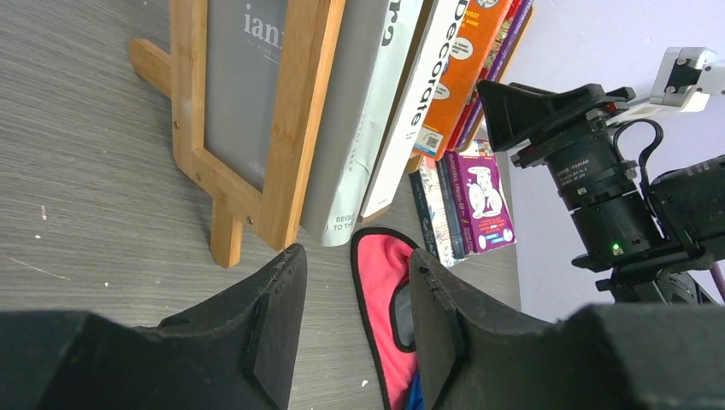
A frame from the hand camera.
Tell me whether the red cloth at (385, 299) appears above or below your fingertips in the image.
below
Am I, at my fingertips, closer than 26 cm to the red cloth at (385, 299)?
no
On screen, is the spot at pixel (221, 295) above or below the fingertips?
below
